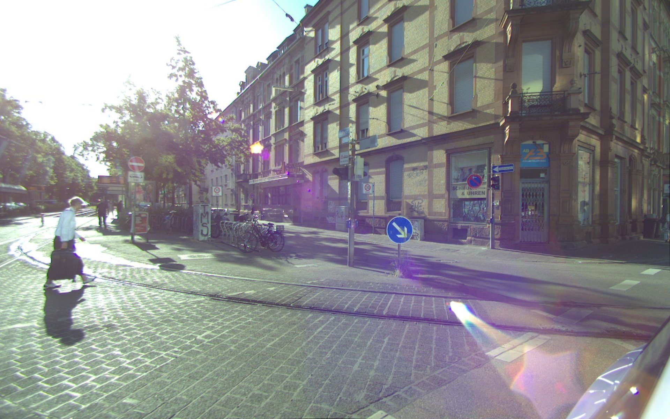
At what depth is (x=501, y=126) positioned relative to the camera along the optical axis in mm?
13791

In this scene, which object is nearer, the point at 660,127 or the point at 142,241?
the point at 142,241

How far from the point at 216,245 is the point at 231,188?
3590 centimetres

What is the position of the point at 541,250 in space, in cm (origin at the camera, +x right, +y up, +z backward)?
(792, -161, -1302)

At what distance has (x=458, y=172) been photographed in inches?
629

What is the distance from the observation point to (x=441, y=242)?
16.2 meters

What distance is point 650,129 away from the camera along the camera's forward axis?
20965 millimetres

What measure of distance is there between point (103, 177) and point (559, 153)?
88.1 ft

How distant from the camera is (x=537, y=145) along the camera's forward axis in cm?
1376

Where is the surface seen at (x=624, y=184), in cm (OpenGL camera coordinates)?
(1441, 98, -1696)

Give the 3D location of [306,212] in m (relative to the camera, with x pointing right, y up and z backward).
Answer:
(-2.03, -0.58, -28.74)

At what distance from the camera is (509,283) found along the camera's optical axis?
35.1 feet

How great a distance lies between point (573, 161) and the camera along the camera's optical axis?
1311 centimetres

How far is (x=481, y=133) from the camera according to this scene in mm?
14664

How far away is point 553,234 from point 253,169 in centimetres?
3332

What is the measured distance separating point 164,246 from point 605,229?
18761mm

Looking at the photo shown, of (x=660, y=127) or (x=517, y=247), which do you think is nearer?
(x=517, y=247)

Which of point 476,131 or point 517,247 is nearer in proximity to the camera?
point 517,247

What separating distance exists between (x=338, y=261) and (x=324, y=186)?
16237 mm

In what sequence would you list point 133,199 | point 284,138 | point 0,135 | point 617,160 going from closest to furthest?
1. point 617,160
2. point 133,199
3. point 284,138
4. point 0,135

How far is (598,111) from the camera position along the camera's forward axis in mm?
14849

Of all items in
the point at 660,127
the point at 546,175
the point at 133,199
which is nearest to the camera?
the point at 546,175

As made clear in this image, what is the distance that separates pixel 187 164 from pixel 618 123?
2728 cm
